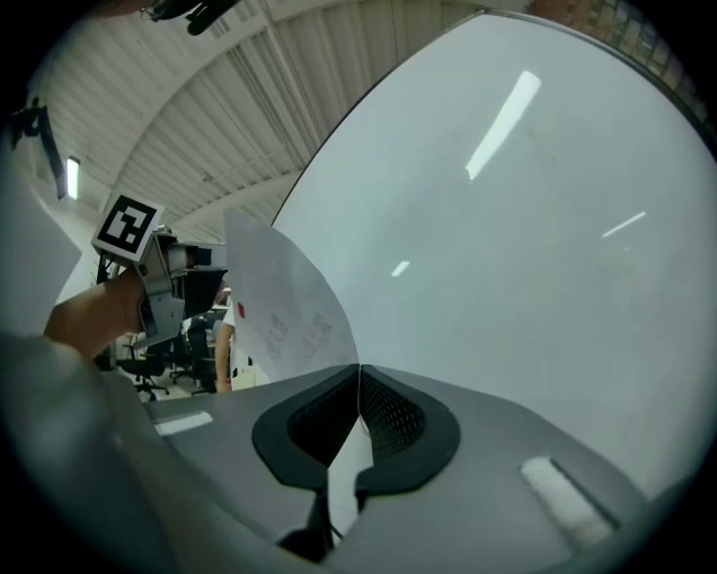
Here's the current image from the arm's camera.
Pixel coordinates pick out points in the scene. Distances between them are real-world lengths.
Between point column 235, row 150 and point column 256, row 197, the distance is 0.65 m.
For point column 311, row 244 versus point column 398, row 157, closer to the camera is point column 398, row 157.
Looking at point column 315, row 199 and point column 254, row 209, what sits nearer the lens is point column 315, row 199.
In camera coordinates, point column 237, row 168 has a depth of 1.44 m.
